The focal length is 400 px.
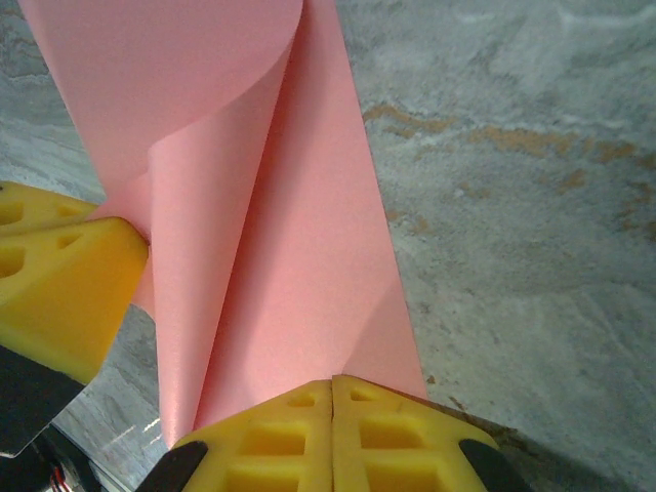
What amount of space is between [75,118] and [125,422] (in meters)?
0.17

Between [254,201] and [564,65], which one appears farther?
[254,201]

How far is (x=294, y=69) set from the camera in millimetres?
68

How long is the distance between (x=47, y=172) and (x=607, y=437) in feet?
0.62

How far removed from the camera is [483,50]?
51 millimetres

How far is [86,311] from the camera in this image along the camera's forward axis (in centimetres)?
9.7

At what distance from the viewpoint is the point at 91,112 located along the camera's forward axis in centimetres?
11.6

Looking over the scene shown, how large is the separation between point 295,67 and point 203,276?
5.0cm

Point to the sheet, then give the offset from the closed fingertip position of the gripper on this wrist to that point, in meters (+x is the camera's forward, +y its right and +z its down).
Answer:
(296, 236), offset (-0.012, -0.008, -0.037)

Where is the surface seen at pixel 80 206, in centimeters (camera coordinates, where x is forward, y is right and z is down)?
(10.6, -6.6, -1.1)

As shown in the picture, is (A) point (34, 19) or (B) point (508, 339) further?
(A) point (34, 19)

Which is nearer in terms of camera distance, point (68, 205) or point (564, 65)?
point (564, 65)

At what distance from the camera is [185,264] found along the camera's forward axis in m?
0.09

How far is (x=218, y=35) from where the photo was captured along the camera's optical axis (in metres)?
0.07

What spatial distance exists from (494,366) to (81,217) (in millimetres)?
103

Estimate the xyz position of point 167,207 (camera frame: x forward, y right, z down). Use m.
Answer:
(0.085, -0.034, -0.008)

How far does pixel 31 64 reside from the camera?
130 mm

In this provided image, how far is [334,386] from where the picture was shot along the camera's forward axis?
8.5 cm
